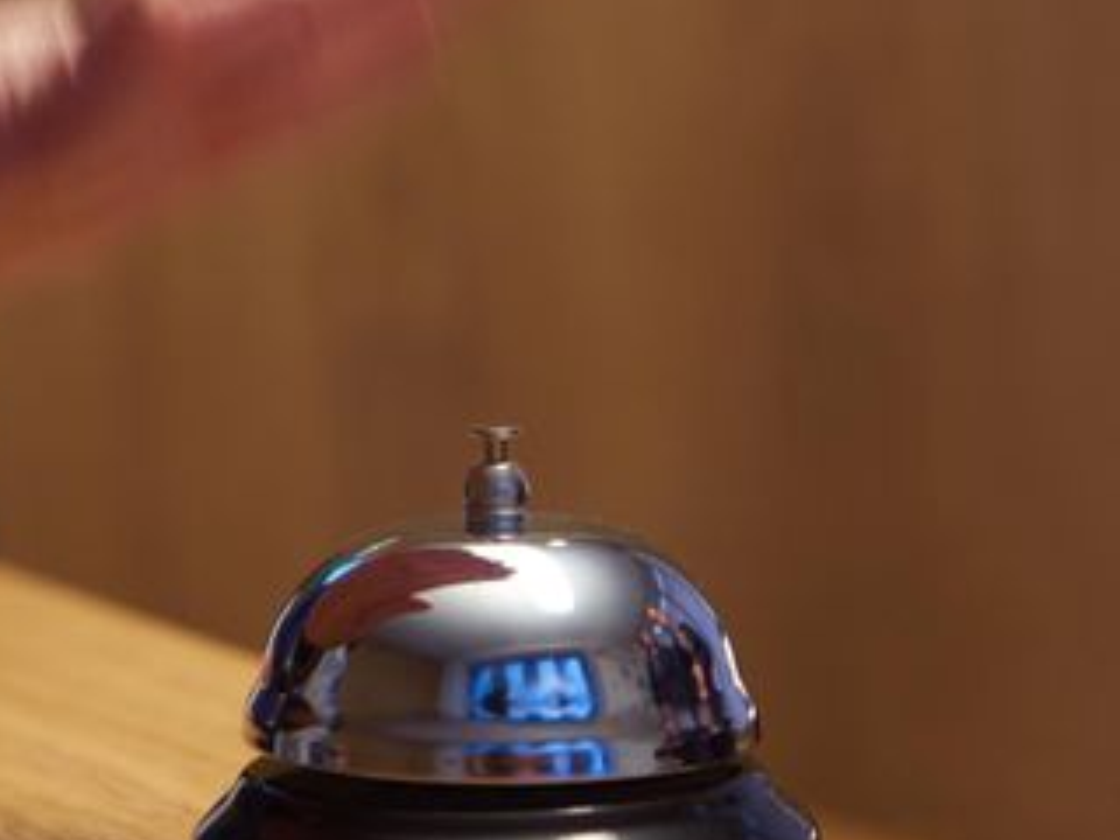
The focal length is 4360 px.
From the viewpoint of this photo, the silver service bell is 0.591 metres away.
Measured point to point, the point at (x=22, y=57) and the silver service bell @ (x=502, y=729) are 0.118 metres apart.
The depth of the point at (x=166, y=1) is 0.602 metres.
